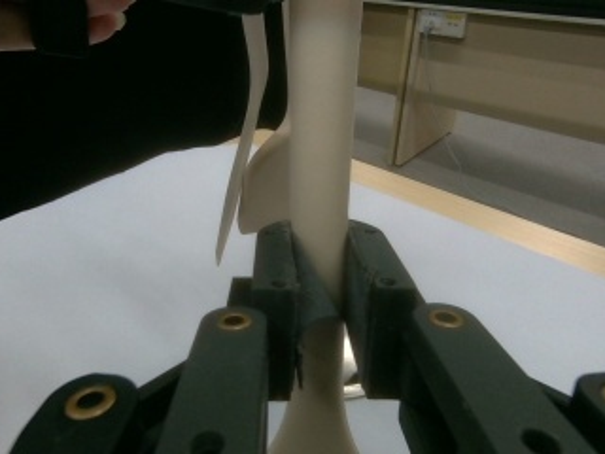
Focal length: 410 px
I'd like the distance from the camera to the point near (324, 114).
Answer:
The camera sees the point near (324, 114) at a depth of 3.6 inches.
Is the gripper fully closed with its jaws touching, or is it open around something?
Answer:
Partly open, closed around a pale object.
Compare the depth of point (258, 358) and point (435, 169). Which is farther?
Answer:
As for point (258, 358) and point (435, 169), the farther away is point (435, 169).
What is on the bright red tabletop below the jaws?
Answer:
The tabletop is white, not red.
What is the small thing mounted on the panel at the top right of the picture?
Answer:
A white power outlet.
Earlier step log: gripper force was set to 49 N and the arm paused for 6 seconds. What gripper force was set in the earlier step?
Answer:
The gripper force was set to 49 N.
which is nearer, point (556, 269) or point (477, 148)
Answer:
Between point (556, 269) and point (477, 148), the one closer to the camera is point (556, 269).
